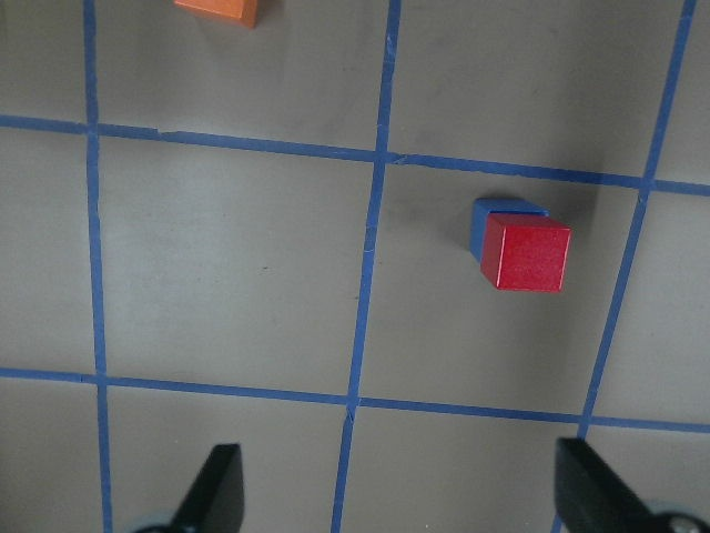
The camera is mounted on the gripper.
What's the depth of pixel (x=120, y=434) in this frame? About 51.8 centimeters.
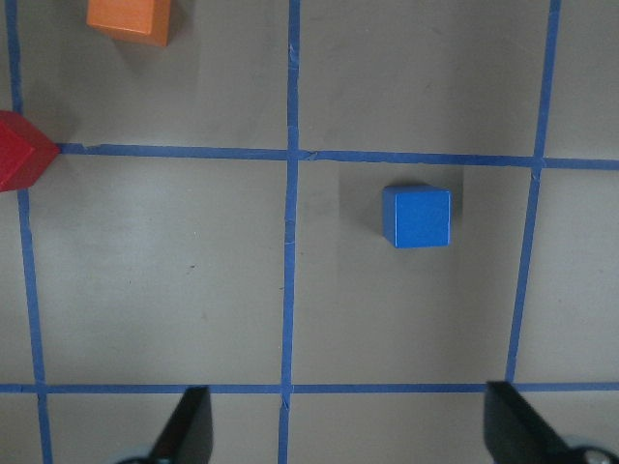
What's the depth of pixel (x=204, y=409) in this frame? About 13.7 centimeters.
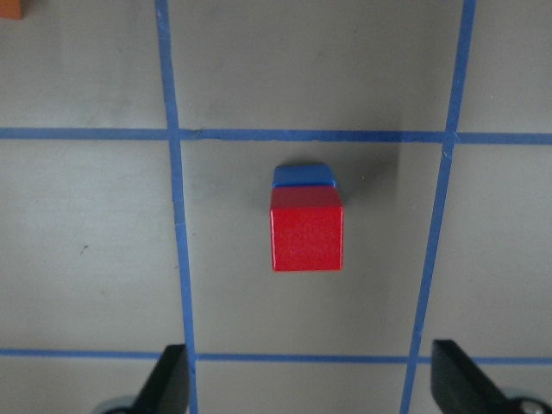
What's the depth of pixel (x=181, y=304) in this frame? About 40.5 centimeters.
